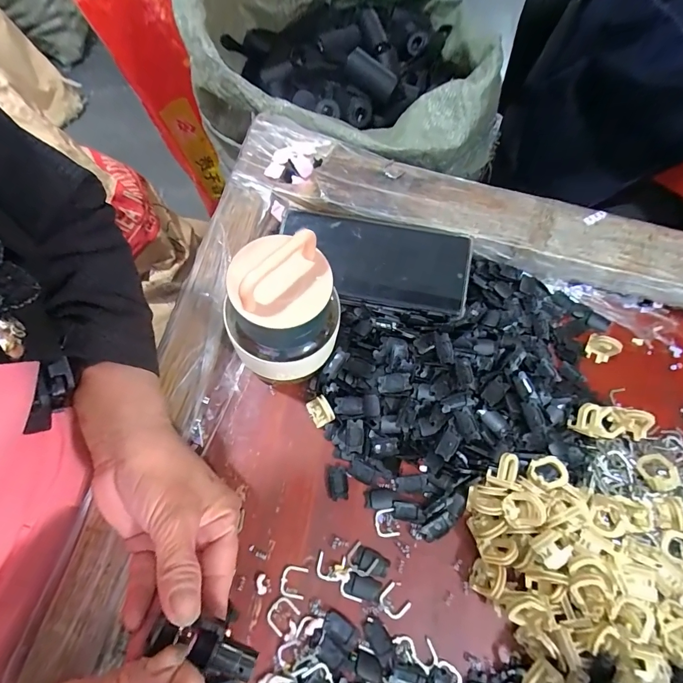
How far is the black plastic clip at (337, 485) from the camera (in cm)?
28.6
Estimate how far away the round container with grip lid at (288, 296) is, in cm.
24.9
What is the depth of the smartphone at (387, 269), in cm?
33.1
